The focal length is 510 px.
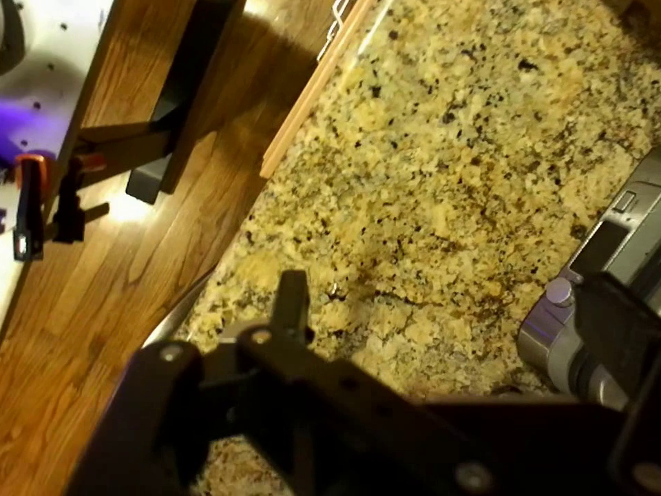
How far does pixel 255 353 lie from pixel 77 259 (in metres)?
1.558

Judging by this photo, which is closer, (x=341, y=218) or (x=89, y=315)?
(x=341, y=218)

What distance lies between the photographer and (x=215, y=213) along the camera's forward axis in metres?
1.486

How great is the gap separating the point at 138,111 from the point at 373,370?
1.099 metres

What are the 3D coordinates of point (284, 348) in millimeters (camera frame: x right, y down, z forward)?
(-10, 22, 112)

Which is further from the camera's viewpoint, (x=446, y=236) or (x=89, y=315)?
(x=89, y=315)

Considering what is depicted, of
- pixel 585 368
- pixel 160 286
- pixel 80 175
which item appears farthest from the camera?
pixel 160 286

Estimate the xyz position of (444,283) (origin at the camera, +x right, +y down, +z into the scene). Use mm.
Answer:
(131, 41, 573)

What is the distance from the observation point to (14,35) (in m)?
0.483

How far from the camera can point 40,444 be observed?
163.0cm

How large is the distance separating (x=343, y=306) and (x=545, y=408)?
48.0 cm

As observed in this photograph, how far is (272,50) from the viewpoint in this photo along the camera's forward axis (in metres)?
1.397

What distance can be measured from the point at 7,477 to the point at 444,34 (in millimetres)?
1874

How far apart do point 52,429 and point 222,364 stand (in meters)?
1.808

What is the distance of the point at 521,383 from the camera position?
61.1cm

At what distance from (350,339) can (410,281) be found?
96mm

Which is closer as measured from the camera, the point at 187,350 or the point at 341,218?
the point at 187,350

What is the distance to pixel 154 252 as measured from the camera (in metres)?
1.503

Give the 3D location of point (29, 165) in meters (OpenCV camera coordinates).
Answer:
(-0.293, -0.080, 0.507)

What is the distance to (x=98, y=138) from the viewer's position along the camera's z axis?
83.5cm

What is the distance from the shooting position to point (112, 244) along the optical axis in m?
1.490

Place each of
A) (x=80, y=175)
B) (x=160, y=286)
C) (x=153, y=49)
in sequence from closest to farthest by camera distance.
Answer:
(x=80, y=175) → (x=153, y=49) → (x=160, y=286)

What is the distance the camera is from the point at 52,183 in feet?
1.742
